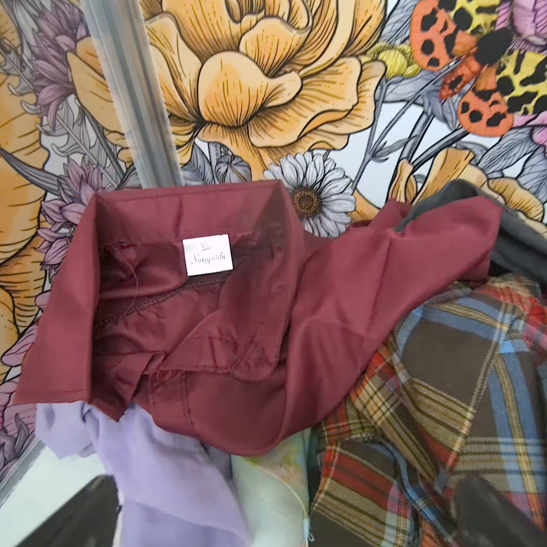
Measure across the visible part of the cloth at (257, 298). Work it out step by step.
Actual size ≈ 17.9 cm
Edge pixels: (246, 454), (267, 181)
Size in pixels = √((267 − 246)² + (454 − 181)²) = 274 px
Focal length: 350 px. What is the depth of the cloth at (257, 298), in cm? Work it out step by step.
Depth = focal length × actual size ÷ size in pixels = 350 × 17.9 ÷ 274 = 22.9 cm
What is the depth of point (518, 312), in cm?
20.9
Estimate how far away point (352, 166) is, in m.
0.408
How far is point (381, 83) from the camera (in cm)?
34.6
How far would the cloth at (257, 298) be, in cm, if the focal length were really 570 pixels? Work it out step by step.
Depth = focal length × actual size ÷ size in pixels = 570 × 17.9 ÷ 274 = 37.2 cm
